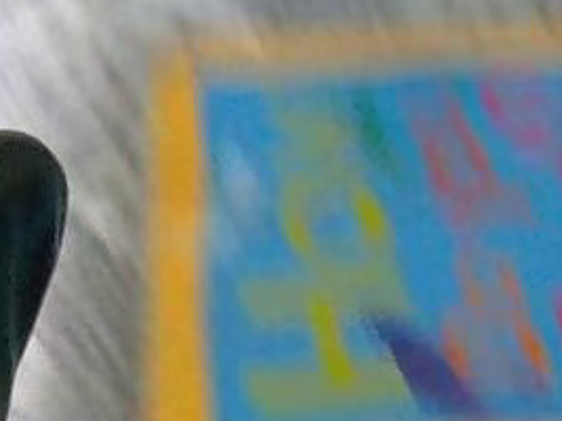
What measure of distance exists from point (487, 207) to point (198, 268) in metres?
0.09

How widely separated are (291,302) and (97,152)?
89mm

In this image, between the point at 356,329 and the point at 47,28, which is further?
the point at 47,28

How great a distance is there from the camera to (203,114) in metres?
0.29

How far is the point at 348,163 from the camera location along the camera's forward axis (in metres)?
0.28

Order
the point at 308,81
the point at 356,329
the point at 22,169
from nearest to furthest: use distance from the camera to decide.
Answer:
the point at 22,169 → the point at 356,329 → the point at 308,81

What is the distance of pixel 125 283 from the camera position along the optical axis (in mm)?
256

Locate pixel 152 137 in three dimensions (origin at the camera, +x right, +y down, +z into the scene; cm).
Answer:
(-4.4, -2.5, 28.9)

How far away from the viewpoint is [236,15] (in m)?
0.33

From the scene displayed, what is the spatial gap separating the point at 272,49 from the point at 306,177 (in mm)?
64

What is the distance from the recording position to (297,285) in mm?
251

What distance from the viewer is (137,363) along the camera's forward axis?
23.9 cm

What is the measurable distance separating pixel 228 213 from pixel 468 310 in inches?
3.07

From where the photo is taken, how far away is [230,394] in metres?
0.23

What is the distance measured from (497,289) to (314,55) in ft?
0.38

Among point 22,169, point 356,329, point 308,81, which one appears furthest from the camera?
point 308,81

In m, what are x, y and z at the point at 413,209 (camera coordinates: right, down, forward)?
(0.041, -0.001, 0.266)

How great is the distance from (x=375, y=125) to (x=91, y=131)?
0.10 metres

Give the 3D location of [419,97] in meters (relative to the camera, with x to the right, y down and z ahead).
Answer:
(0.048, -0.040, 0.296)

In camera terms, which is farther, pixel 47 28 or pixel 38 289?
pixel 47 28

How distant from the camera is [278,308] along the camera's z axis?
9.70 inches

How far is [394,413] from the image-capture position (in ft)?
0.74

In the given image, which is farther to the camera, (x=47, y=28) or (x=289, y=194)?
(x=47, y=28)
